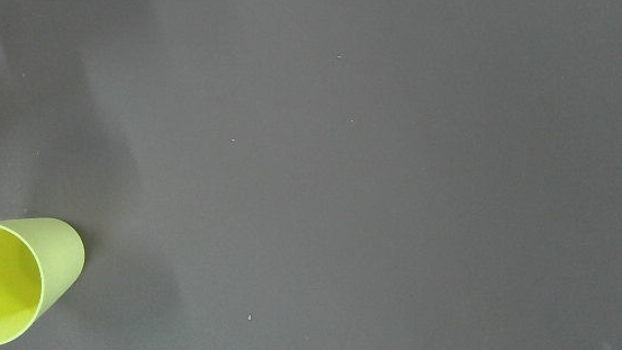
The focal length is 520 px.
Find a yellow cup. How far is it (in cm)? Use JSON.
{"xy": [1, 271], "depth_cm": 37.8}
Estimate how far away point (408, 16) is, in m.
0.390
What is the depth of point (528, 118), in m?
0.386
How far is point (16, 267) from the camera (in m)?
0.390
